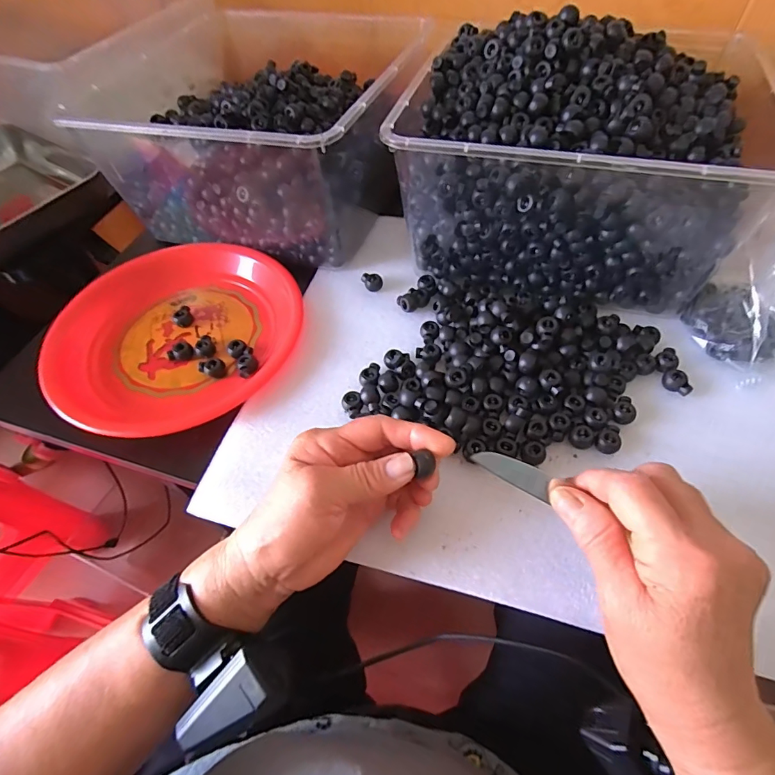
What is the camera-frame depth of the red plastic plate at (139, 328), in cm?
42.5
